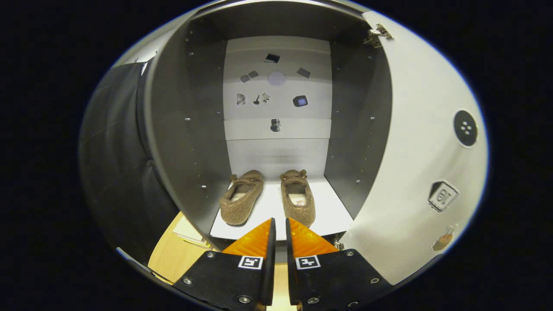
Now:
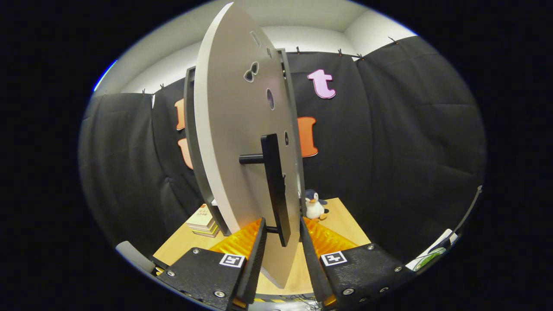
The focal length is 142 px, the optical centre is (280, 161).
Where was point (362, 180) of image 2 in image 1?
hidden
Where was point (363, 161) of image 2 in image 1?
hidden
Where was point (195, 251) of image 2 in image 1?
on the gripper
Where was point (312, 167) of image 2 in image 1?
hidden
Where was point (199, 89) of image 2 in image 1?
moved
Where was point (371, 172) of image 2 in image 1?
hidden
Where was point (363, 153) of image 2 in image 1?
hidden
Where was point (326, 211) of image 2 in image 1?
hidden
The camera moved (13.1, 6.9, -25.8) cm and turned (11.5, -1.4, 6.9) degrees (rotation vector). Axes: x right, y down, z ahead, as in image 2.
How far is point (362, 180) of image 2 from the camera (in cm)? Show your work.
Match in image 1: hidden, so can't triangulate
Depth ≈ 90.5 cm
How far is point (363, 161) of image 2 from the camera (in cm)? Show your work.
Match in image 1: hidden, so can't triangulate
Depth ≈ 87.0 cm
